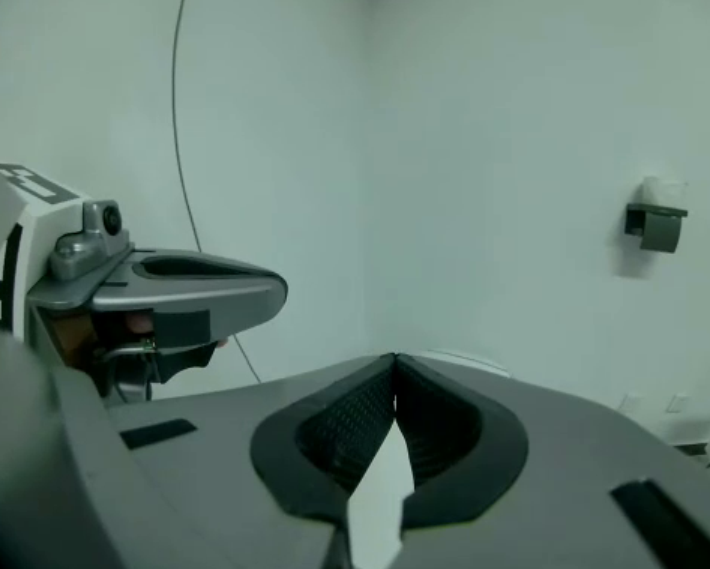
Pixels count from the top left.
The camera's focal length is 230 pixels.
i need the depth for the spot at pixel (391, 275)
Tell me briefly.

About 1044 millimetres from the camera.

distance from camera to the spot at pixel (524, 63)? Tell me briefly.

410 millimetres or so.

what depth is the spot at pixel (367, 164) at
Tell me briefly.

About 956 millimetres from the camera.

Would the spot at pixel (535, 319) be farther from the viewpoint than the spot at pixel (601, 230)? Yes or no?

yes

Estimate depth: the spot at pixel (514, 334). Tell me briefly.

Depth: 744 millimetres.

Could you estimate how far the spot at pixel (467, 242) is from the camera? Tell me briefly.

769 millimetres, roughly.

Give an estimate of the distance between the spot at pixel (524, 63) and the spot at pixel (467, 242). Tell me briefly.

About 706 millimetres, straight-line.

